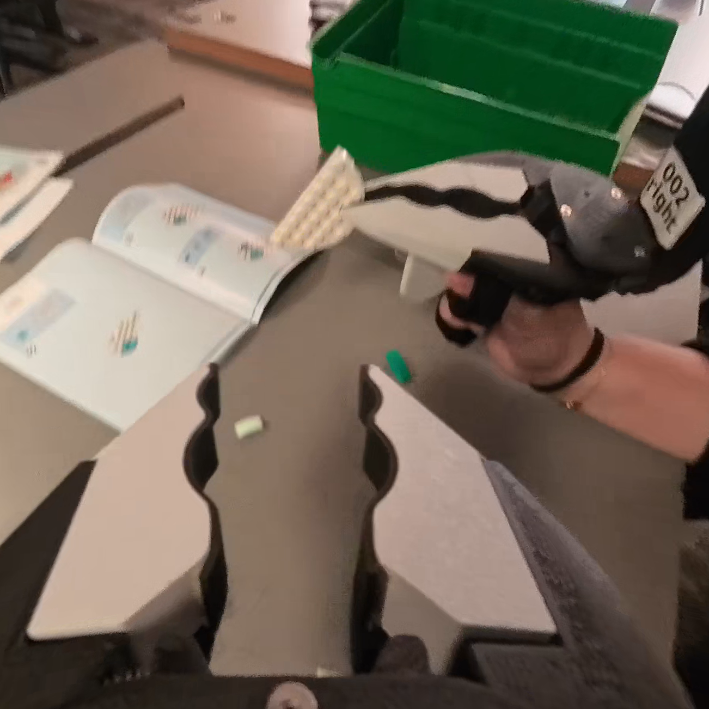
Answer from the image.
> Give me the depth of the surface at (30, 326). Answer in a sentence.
I'd say 30 cm.
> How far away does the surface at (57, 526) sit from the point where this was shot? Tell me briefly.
7 cm, roughly.
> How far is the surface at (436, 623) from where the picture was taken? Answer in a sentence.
It's 6 cm away.
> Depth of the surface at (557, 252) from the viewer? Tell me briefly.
24 cm.
